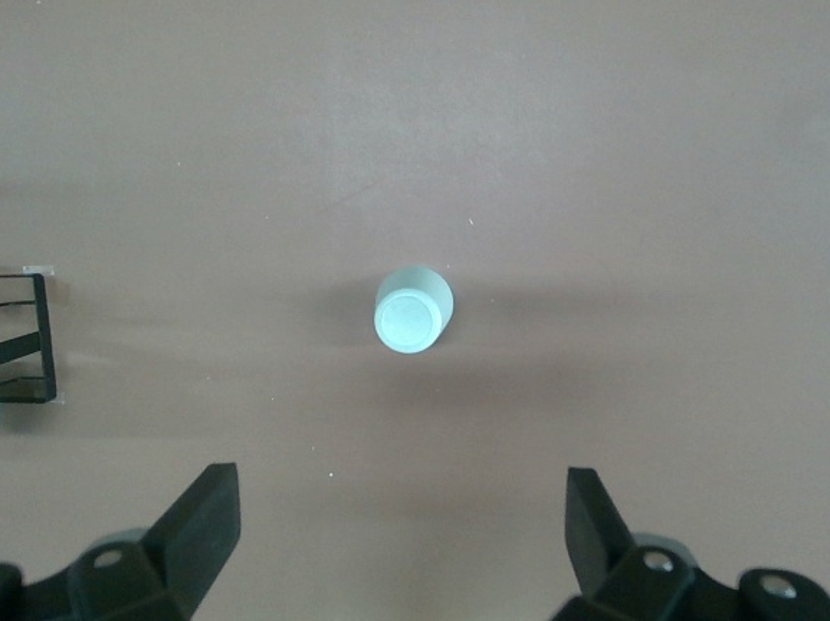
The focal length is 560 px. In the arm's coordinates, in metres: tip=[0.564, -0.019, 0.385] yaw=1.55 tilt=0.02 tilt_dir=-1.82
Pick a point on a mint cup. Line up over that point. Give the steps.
Mint cup: pixel (410, 309)
Spot straight below the gripper: (436, 309)
Offset right in the image ~ -0.021 m
Offset up in the image ~ 0.001 m
Image right, in the arm's axes = (cos(yaw), sin(yaw)) = (cos(1.55), sin(1.55)) = (0.021, 1.000)
Image up, in the arm's axes = (-sin(yaw), cos(yaw)) = (-1.000, 0.021)
Move = offset right * image right + offset up * image up = -0.021 * (0.021, 1.000) + 0.001 * (-1.000, 0.021) = (-0.001, -0.021) m
Target = tip + move = (0.564, -0.019) + (-0.001, -0.021) = (0.563, -0.040) m
Distance to move = sqrt((-0.001)**2 + (-0.021)**2) = 0.021 m
Lined up before moving (within 0.02 m)? 0.021 >= 0.02, so no
